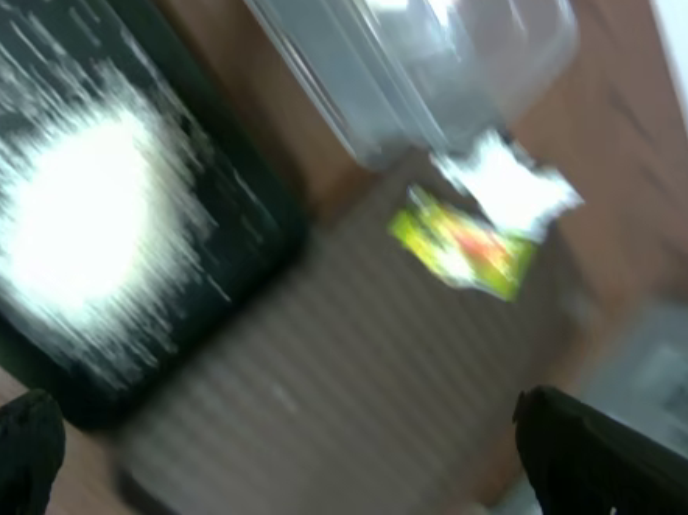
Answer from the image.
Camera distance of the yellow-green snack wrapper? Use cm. 43.8 cm
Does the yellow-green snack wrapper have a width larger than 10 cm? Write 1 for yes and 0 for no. 0
